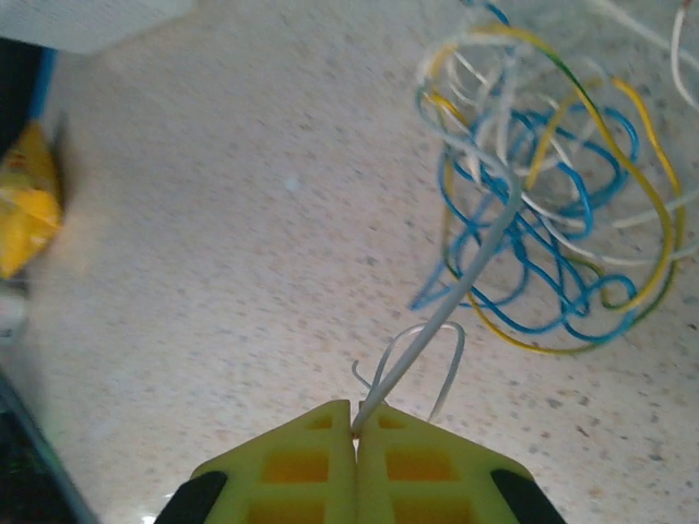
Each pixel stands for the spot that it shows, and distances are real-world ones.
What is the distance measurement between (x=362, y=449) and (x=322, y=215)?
0.545 feet

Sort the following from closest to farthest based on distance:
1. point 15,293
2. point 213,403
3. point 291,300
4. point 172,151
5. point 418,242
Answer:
point 418,242
point 291,300
point 213,403
point 172,151
point 15,293

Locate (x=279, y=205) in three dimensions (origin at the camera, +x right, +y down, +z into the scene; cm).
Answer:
(-4.1, -3.5, 24.6)

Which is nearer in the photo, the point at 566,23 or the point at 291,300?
the point at 566,23

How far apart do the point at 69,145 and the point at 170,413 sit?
0.329 meters

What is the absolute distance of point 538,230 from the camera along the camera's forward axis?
16.1 centimetres

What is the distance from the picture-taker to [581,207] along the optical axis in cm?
15.3

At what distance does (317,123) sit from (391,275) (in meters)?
0.099

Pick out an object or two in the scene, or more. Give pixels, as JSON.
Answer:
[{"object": "cables", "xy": [510, 197]}]

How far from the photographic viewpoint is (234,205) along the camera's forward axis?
27.1 centimetres

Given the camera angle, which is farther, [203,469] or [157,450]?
[157,450]

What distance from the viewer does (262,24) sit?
0.908 feet

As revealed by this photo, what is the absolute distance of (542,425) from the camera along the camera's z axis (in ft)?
0.500

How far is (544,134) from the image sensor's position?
155 millimetres

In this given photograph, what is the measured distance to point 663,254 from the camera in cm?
13.7

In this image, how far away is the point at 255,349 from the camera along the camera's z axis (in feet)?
0.800

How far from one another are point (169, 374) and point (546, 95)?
274 mm

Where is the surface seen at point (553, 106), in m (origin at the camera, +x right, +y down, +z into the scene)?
(0.078, -0.062, 0.164)
